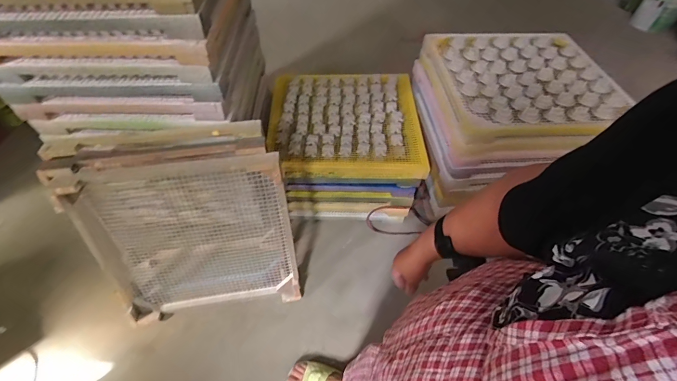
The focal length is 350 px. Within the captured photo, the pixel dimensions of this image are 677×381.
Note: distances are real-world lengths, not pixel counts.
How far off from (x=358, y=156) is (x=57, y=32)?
94.7cm

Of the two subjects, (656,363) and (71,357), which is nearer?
(656,363)

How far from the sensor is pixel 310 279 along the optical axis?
1396 mm

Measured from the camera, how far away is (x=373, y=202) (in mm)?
1488

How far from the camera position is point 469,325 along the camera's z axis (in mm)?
283

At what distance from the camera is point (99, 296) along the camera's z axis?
1298 mm

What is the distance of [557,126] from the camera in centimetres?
109.7

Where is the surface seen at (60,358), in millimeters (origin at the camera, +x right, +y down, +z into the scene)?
(-947, 572, 1178)

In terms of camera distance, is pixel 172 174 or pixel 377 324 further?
pixel 377 324

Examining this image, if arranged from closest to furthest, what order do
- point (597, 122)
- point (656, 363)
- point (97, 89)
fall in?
point (656, 363) < point (97, 89) < point (597, 122)

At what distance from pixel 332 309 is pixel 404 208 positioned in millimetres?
520

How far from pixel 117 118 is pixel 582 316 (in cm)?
124.6

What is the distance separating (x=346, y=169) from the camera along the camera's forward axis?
1.32m

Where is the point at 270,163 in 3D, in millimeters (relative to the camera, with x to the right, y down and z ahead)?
(-190, -75, 973)

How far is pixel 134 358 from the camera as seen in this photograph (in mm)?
1209

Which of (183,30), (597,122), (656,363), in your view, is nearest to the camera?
(656,363)

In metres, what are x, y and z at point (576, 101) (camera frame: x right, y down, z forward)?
(0.815, -0.306, 1.185)

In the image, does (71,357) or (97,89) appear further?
(71,357)

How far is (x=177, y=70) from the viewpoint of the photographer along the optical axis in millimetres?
933

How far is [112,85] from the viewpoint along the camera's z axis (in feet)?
3.21

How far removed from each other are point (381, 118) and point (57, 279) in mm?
1459

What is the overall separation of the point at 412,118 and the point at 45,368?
1625 mm

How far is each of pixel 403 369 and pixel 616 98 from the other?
1.34 m
